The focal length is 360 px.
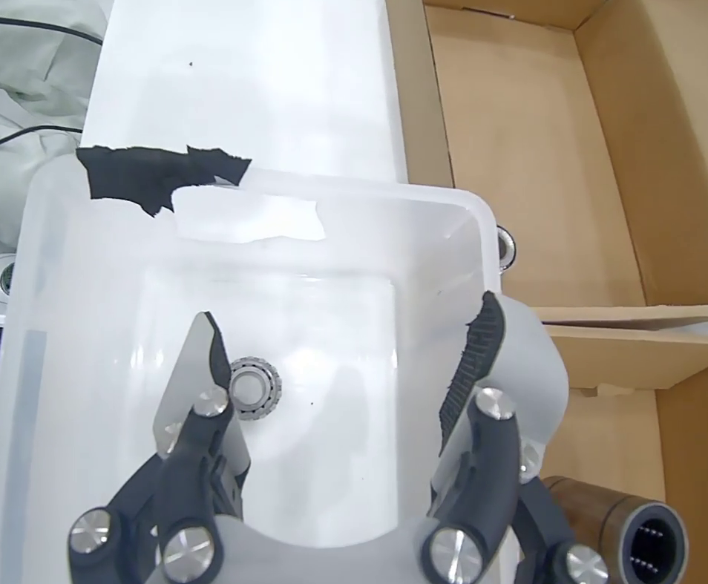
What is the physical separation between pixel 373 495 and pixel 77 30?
597 millimetres

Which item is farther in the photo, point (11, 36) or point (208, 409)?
point (11, 36)

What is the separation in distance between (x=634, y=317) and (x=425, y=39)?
216 mm

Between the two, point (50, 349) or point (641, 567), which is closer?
point (50, 349)

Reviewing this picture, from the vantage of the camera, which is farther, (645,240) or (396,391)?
(645,240)

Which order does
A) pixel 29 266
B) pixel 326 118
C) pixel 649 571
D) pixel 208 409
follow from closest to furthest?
pixel 208 409, pixel 29 266, pixel 649 571, pixel 326 118

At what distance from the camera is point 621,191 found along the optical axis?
0.308 meters

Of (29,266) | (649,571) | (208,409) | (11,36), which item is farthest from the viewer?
(11,36)

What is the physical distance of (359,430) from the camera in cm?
22.0

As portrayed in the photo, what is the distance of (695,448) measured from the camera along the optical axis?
230 mm

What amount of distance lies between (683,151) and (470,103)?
6.62 inches

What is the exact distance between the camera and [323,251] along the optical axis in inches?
8.58

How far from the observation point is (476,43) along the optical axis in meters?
0.321

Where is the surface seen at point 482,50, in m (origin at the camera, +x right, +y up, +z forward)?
(0.114, 0.216, 0.321)

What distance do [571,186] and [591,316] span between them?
15.7 cm

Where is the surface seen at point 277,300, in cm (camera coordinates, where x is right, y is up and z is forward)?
(-5.1, -0.6, 23.1)

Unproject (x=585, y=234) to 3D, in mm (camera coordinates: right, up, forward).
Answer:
(187, 47, 291)

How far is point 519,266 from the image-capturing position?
0.880 ft

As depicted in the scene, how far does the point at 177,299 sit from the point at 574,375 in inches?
10.18

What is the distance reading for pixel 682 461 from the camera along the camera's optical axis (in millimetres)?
236

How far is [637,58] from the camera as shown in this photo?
29.8 centimetres

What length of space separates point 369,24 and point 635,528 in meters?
0.398

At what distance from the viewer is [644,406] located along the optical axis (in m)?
0.259
